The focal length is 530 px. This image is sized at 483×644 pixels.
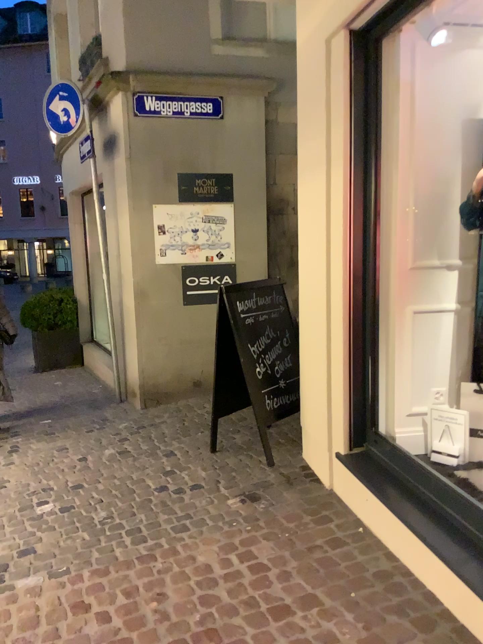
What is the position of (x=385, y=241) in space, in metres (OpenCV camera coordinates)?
(0.76, -0.39, 2.80)

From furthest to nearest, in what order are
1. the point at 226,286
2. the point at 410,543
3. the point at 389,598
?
the point at 226,286 → the point at 410,543 → the point at 389,598

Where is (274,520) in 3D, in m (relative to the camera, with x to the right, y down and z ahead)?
(0.18, 1.09, 2.81)

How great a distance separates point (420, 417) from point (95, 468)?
222 cm

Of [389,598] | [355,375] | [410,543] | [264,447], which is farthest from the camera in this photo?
[264,447]

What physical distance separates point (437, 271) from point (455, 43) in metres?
1.15

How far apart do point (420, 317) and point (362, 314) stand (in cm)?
31

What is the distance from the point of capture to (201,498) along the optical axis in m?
3.14

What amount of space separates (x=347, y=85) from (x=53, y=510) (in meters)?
2.90

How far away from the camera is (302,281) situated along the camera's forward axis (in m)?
3.12

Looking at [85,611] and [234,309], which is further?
[234,309]

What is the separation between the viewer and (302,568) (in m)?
2.35

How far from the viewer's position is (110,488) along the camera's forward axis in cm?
337

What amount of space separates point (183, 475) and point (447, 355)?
1818mm

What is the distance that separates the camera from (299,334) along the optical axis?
325cm

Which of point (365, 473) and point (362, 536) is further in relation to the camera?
point (365, 473)

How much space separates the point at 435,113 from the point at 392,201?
488 mm

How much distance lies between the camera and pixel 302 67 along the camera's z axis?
2.89 m

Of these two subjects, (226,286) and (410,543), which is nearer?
(410,543)

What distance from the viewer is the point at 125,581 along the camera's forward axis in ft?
7.78

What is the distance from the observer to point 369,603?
2.08 metres

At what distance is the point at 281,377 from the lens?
3809mm

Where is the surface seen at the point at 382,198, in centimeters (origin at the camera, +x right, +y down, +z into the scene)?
(74, -61, 278)
